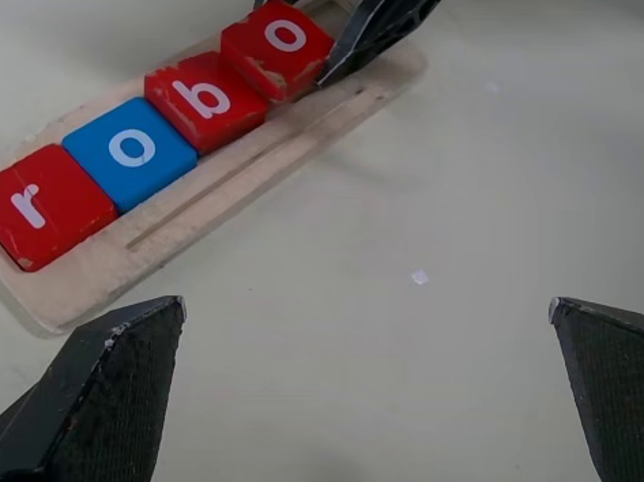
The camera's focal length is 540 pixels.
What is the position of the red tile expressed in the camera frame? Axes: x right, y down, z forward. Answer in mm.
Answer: (-83, -22, 160)
